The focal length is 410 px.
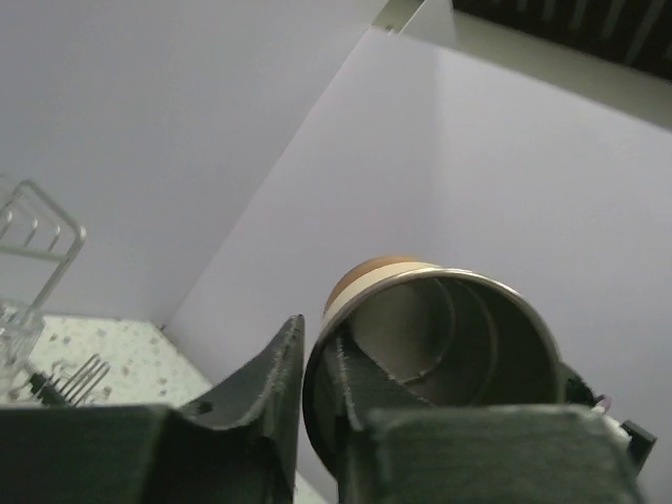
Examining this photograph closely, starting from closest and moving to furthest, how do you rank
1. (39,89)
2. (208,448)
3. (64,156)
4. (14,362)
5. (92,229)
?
1. (208,448)
2. (14,362)
3. (39,89)
4. (64,156)
5. (92,229)

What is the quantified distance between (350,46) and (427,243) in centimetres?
53.6

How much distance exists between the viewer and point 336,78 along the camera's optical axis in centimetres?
101.2

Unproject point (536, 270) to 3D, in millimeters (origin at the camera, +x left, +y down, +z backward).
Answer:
(-363, 28, -765)

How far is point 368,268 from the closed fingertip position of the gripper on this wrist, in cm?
2.7

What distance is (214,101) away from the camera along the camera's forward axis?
0.78 m

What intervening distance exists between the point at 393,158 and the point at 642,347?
589 millimetres

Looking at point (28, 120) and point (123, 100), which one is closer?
point (28, 120)

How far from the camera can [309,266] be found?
3.061 ft

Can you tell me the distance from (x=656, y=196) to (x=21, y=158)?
3.369 ft

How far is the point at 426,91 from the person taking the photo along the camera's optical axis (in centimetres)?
91.8

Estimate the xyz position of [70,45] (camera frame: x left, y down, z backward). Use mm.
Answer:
(370, -285, -550)

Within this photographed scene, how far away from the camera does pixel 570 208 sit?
765 mm

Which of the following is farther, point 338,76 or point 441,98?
point 338,76

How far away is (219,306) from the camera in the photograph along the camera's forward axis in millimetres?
994

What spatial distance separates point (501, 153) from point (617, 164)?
20.7 centimetres

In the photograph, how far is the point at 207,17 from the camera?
2.220 feet

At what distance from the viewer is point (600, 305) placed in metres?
0.72

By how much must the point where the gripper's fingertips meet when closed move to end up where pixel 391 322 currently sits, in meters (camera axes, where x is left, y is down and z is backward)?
(-0.030, 0.005, -0.033)

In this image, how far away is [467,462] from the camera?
31mm

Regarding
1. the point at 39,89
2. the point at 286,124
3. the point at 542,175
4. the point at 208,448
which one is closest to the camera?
the point at 208,448

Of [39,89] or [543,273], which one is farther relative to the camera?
[543,273]

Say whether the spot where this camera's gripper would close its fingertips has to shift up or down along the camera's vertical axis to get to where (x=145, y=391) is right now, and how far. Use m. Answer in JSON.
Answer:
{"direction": "down", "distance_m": 0.219}

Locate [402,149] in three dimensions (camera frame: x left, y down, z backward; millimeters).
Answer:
(-133, -235, -910)

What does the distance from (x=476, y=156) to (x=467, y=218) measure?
0.13 m

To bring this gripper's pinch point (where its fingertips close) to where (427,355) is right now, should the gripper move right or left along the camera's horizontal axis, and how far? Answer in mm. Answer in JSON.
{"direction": "right", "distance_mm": 46}

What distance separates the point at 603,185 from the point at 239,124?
724mm
